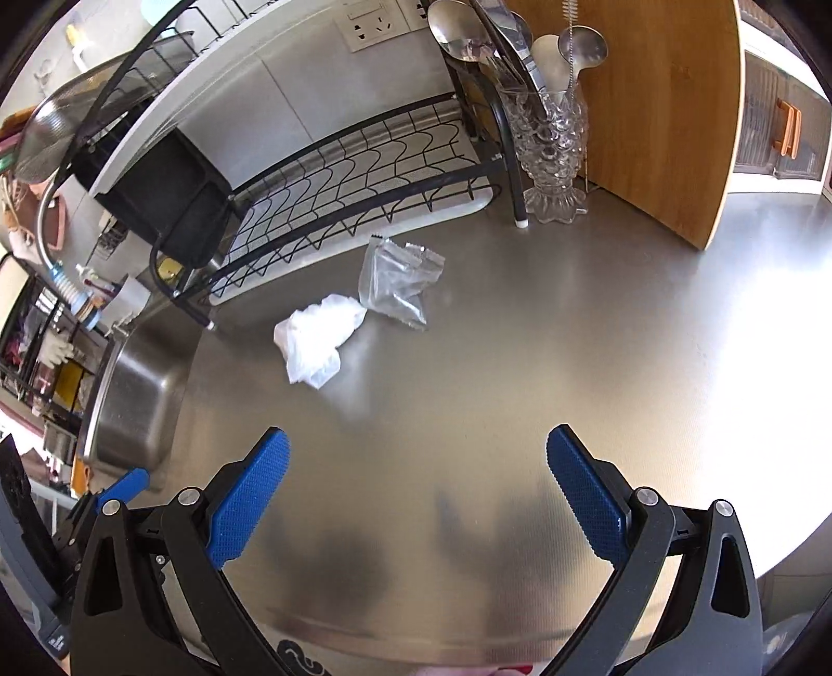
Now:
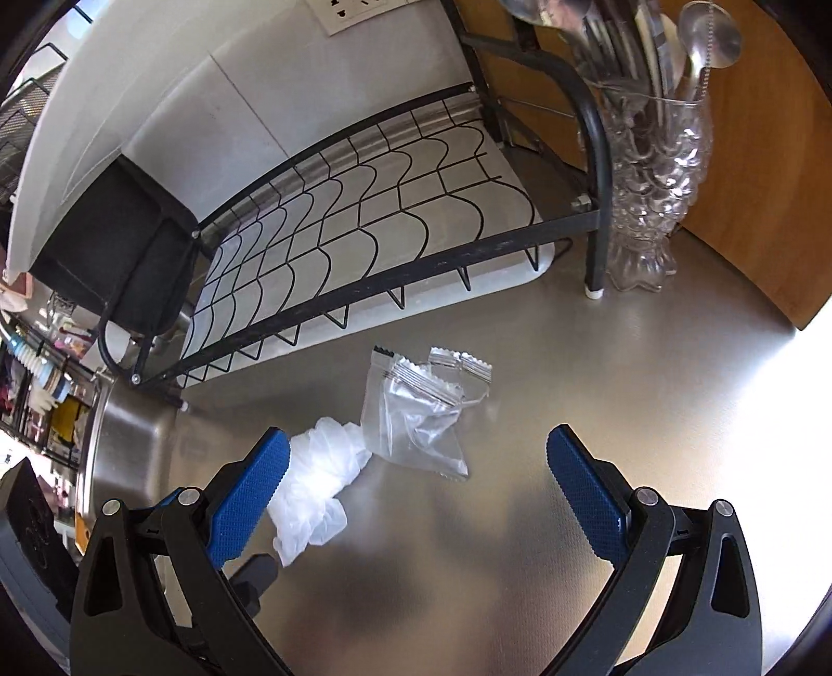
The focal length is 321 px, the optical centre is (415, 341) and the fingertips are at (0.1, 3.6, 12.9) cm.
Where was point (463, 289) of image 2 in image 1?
[428, 211]
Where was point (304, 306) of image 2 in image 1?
[328, 216]
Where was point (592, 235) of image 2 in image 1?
[510, 179]
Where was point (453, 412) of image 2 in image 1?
[419, 282]
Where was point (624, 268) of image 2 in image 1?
[543, 207]
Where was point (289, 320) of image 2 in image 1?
[317, 224]
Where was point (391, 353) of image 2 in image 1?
[381, 237]
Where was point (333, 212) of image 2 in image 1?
[347, 179]
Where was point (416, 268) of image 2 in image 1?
[399, 193]
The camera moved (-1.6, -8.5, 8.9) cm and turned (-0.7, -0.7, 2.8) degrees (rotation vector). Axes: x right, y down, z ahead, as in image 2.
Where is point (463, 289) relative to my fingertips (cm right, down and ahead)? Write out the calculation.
Same point in image 1: (428, 211)
Lens distortion: too large to triangulate
Depth ≈ 18.0 cm
Right of the camera = (x - centre x) * depth / focal length = (463 - 415) * 18.0 / 321 = 2.7 cm
Down from the camera = (y - centre y) * depth / focal length = (289 - 341) * 18.0 / 321 = -2.9 cm
Offset = (right, down, depth) - fingertips = (2.7, -2.9, 18.0) - (0.1, 3.6, 12.9) = (2.6, -6.5, 5.1) cm
Between the fingers? no
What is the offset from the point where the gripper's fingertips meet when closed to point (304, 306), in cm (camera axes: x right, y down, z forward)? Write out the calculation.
Same point in image 1: (328, 216)
Lens distortion: too large to triangulate
Depth ≈ 15.2 cm
Right of the camera ≈ -5.5 cm
Down from the camera ≈ -1.7 cm
Offset = (right, down, depth) - fingertips = (-5.5, -1.7, 15.2) - (0.1, 3.6, 12.9) = (-5.6, -5.3, 2.3) cm
Between the fingers? no
